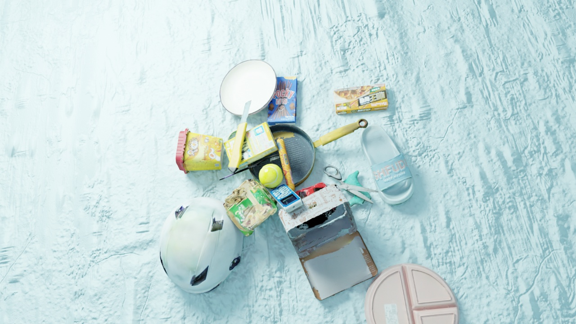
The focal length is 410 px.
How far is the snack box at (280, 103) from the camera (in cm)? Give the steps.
Edge pixels: (283, 76), (281, 123)
True span ≈ 14.4 cm
Apparent span = √((283 - 281)² + (123 - 76)²) = 47 px
Distance from the camera = focal length × true span / apparent span = 410 × 14.4 / 47 = 125.6 cm
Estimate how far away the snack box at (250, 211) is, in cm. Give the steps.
Edge pixels: (232, 222), (267, 190)
True span ≈ 12.5 cm
Apparent span = √((267 - 232)² + (222 - 190)²) = 47 px
Distance from the camera = focal length × true span / apparent span = 410 × 12.5 / 47 = 109.0 cm
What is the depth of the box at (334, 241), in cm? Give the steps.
Edge pixels: (306, 189), (350, 287)
True span ≈ 27.9 cm
Apparent span = √((350 - 306)² + (287 - 189)²) = 107 px
Distance from the camera = focal length × true span / apparent span = 410 × 27.9 / 107 = 106.9 cm
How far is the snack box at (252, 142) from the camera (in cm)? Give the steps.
Edge pixels: (226, 154), (273, 137)
True span ≈ 14.2 cm
Apparent span = √((273 - 226)² + (154 - 137)²) = 50 px
Distance from the camera = focal length × true span / apparent span = 410 × 14.2 / 50 = 116.4 cm
